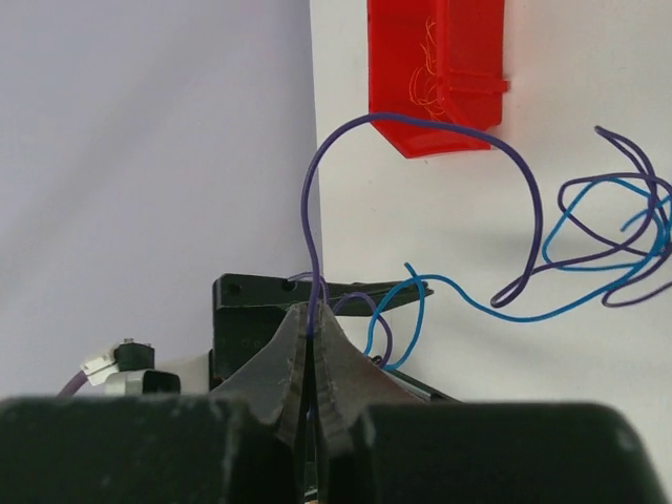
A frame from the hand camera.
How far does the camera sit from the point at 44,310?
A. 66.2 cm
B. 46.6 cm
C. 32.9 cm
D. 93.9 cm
A.

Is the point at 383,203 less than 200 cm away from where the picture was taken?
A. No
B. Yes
B.

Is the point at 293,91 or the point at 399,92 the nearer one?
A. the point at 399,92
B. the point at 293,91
A.

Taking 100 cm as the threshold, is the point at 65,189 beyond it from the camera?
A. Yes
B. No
B.

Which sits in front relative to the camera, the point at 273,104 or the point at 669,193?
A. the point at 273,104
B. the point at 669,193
B.

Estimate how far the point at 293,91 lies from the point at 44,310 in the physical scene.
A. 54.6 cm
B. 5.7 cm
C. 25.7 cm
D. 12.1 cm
A.

